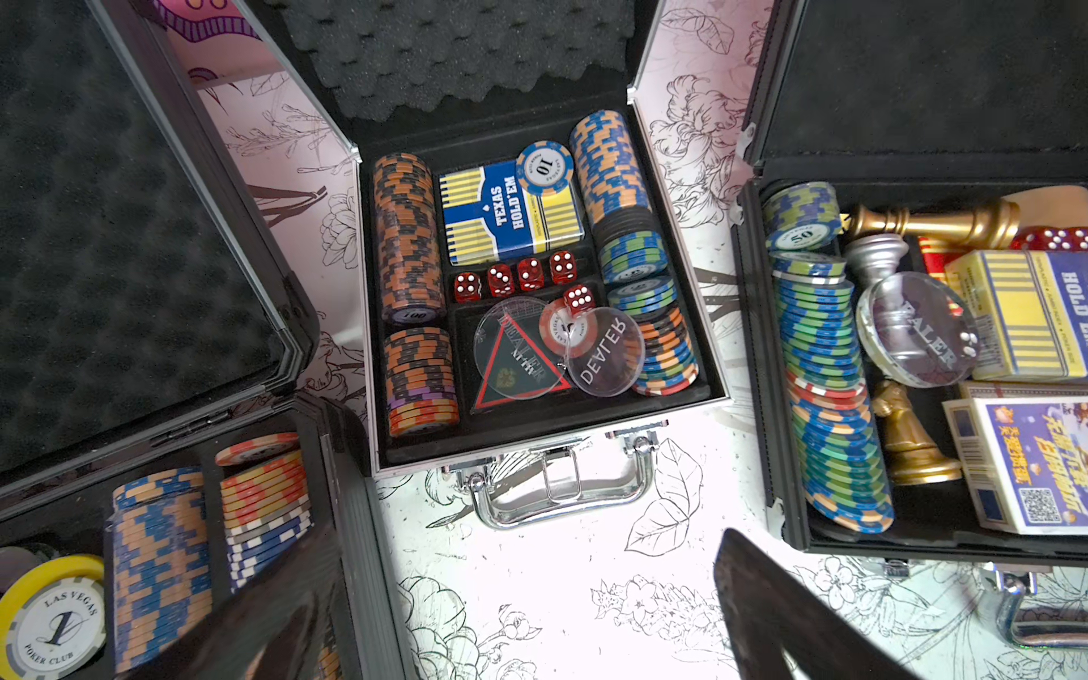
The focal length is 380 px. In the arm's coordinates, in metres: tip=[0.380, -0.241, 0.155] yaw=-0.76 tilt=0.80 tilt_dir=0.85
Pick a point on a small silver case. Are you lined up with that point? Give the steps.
Small silver case: at (530, 445)
Going straight down, the gripper lands at: (535, 505)
Offset right in the image ≈ -0.002 m
Offset up in the image ≈ 0.030 m
Image right, in the arm's axes = (cos(yaw), sin(yaw)) = (cos(-0.76), sin(-0.76)) = (0.725, -0.689)
Image up, in the arm's axes = (-sin(yaw), cos(yaw)) = (0.689, 0.725)
Move = offset right · image right + offset up · image up = -0.002 · (0.725, -0.689) + 0.030 · (0.689, 0.725) = (0.019, 0.023) m
Goal = tip + move = (0.380, -0.241) + (0.019, 0.023) = (0.399, -0.218) m
Distance to move = √(0.019² + 0.023²) = 0.030 m
Lined up (within 0.02 m)? 0.030 ≥ 0.02, so no
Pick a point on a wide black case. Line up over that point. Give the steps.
Wide black case: at (943, 88)
Going straight down, the gripper lands at: (535, 505)
Offset right in the image ≈ 0.239 m
Offset up in the image ≈ 0.213 m
Image right, in the arm's axes = (cos(yaw), sin(yaw)) = (cos(-0.76), sin(-0.76)) = (0.725, -0.689)
Image up, in the arm's axes = (-sin(yaw), cos(yaw)) = (0.689, 0.725)
Move = offset right · image right + offset up · image up = 0.239 · (0.725, -0.689) + 0.213 · (0.689, 0.725) = (0.320, -0.010) m
Goal = tip + move = (0.380, -0.241) + (0.320, -0.010) = (0.700, -0.251) m
Distance to move = √(0.320² + (-0.010)²) = 0.320 m
Lined up already (within 0.02 m)? 0.320 ≥ 0.02, so no
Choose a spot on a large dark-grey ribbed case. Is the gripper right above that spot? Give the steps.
Large dark-grey ribbed case: at (118, 264)
Going straight down, the gripper lands at: (535, 505)
Offset right in the image ≈ -0.208 m
Offset up in the image ≈ 0.109 m
Image right, in the arm's axes = (cos(yaw), sin(yaw)) = (cos(-0.76), sin(-0.76)) = (0.725, -0.689)
Image up, in the arm's axes = (-sin(yaw), cos(yaw)) = (0.689, 0.725)
Move = offset right · image right + offset up · image up = -0.208 · (0.725, -0.689) + 0.109 · (0.689, 0.725) = (-0.076, 0.222) m
Goal = tip + move = (0.380, -0.241) + (-0.076, 0.222) = (0.304, -0.019) m
Distance to move = √((-0.076)² + 0.222²) = 0.235 m
Lined up (within 0.02 m)? 0.235 ≥ 0.02, so no
